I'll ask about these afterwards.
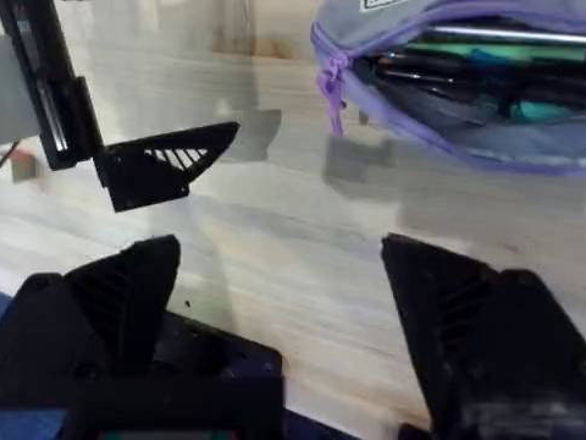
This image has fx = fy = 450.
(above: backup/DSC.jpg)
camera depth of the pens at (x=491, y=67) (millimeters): 276
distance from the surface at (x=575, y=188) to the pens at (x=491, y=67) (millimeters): 113
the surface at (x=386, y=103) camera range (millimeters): 259
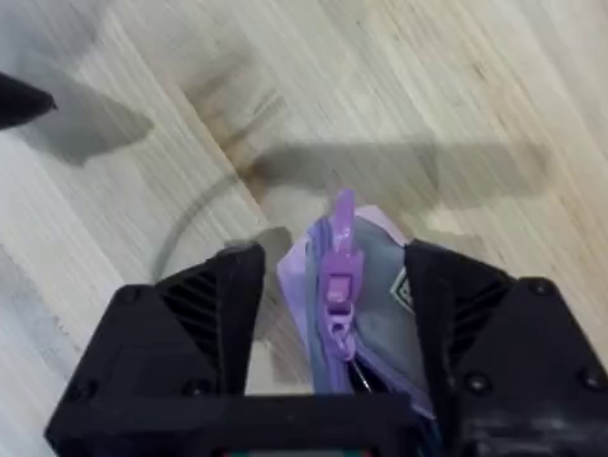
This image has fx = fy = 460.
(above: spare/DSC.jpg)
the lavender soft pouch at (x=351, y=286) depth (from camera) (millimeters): 199
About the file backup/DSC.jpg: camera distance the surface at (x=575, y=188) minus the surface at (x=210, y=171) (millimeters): -115
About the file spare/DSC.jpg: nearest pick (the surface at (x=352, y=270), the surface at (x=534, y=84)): surface at (x=352, y=270)
